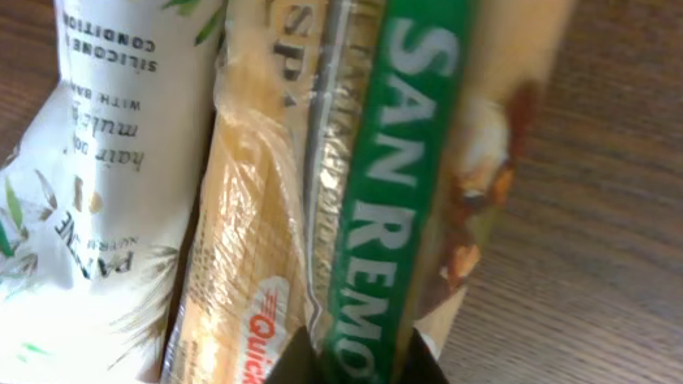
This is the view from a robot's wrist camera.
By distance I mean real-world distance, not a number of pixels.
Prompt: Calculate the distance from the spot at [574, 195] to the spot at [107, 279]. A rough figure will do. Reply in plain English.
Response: The distance is about 119 mm.

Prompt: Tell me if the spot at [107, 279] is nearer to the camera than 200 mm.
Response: yes

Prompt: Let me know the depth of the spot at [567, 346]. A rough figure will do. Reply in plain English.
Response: Roughly 116 mm.

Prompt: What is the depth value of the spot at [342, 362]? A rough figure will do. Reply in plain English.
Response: 79 mm, roughly.

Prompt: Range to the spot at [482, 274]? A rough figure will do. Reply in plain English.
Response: Close to 119 mm.

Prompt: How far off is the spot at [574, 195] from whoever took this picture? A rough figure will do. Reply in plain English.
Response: The spot at [574, 195] sits about 110 mm away.

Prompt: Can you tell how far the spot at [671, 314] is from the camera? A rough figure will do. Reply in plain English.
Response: About 109 mm from the camera.

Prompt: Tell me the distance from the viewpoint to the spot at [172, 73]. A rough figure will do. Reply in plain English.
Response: 89 mm or so.

